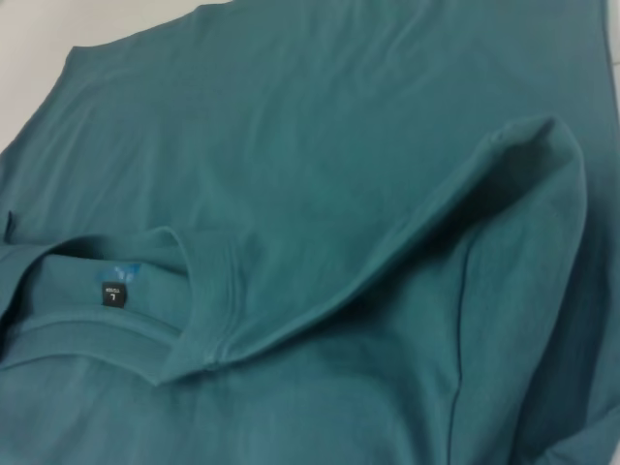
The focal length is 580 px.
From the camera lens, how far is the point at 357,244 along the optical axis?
299 millimetres

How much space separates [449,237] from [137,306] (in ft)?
0.616

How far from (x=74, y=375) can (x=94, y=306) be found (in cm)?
4.4

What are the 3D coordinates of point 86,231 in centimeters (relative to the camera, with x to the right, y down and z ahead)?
(-16.4, -0.3, 42.3)

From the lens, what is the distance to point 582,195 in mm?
247

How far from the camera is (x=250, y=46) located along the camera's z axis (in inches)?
19.29

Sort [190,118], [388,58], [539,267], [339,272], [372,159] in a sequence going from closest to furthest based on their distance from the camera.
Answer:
[539,267]
[339,272]
[372,159]
[388,58]
[190,118]

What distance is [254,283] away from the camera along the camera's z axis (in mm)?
316

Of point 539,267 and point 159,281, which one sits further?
point 159,281

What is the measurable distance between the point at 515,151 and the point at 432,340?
101 millimetres

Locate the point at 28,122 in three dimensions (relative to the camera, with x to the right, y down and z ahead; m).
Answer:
(-0.288, -0.113, 0.595)

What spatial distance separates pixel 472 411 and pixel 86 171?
14.72 inches

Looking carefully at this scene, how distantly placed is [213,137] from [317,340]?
20.9 cm

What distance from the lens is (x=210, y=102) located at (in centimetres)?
46.1

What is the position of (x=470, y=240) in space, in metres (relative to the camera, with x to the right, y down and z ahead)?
(0.071, 0.002, 0.270)

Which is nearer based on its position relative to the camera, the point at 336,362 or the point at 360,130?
the point at 336,362

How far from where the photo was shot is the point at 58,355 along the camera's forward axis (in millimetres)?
350

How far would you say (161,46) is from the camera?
22.43 inches

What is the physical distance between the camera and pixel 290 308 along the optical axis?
0.293 meters

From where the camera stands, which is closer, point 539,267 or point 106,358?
point 539,267

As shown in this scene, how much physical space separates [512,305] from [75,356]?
0.245m

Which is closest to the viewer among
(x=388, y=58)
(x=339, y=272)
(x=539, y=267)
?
(x=539, y=267)

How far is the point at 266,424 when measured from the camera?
0.256m
